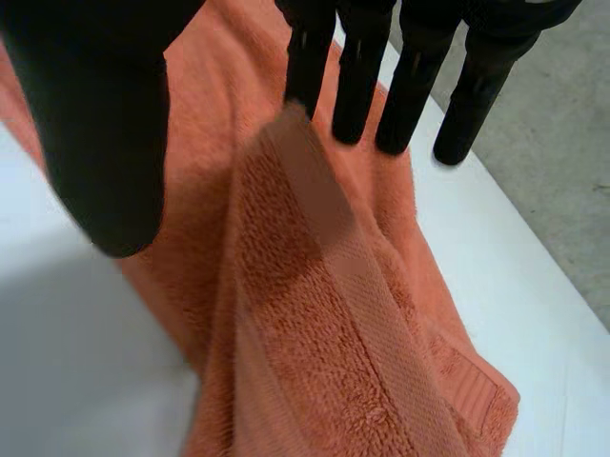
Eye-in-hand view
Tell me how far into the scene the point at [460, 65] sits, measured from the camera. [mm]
593
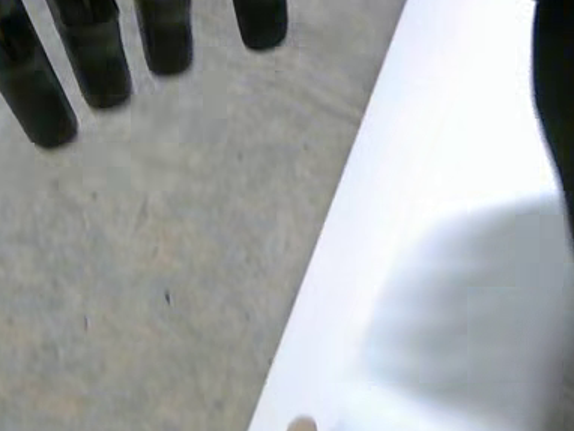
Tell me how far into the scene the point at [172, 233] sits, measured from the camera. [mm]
473
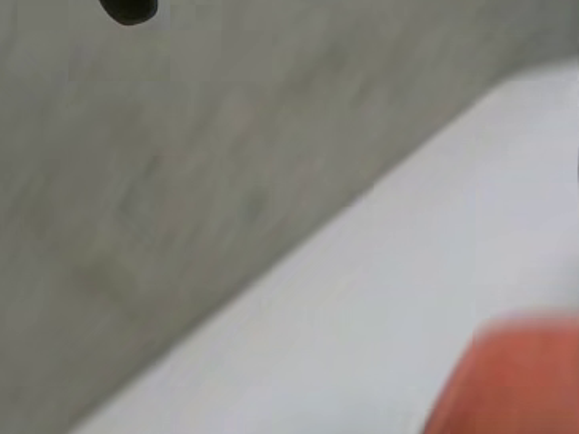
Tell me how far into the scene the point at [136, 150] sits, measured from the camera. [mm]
656
